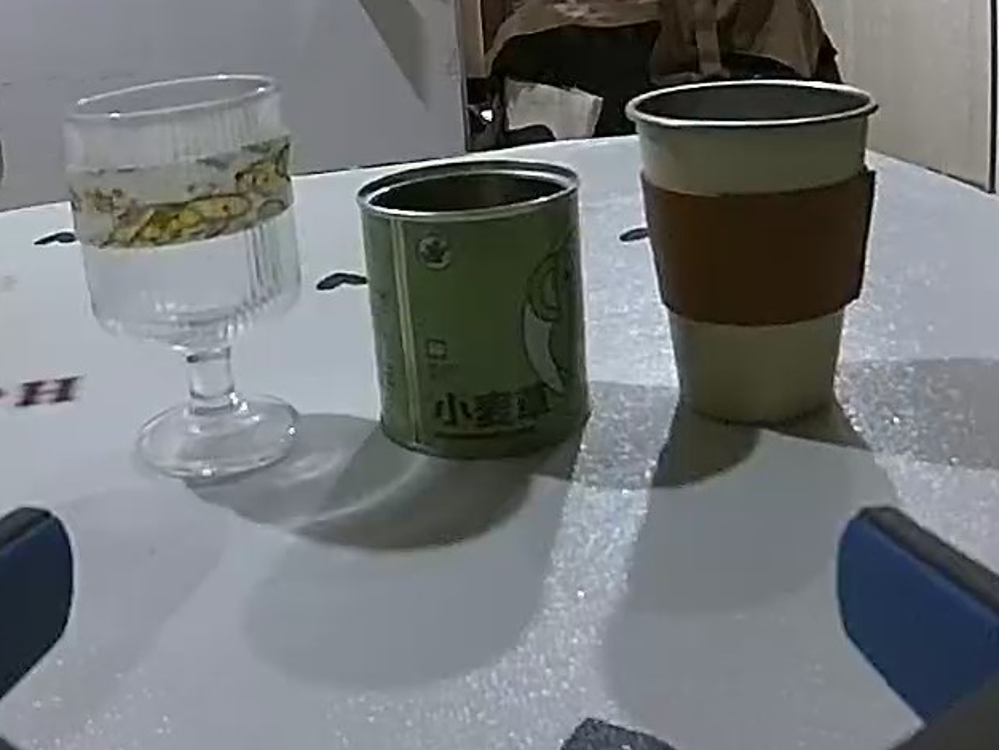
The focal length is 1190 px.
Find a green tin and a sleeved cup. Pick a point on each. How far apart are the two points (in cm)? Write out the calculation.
Green tin: at (476, 307), depth ≈ 36.2 cm
Sleeved cup: at (755, 251), depth ≈ 36.2 cm
Gap in the image plane ≈ 8.8 cm
Depth gap = 36.2 − 36.2 = 0.0 cm
Total distance = √(gap in the image plane² + depth gap²) = √(8.8² + 0.0²) = 8.8 cm
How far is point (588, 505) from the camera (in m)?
0.339
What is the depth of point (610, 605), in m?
0.286
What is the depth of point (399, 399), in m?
0.383
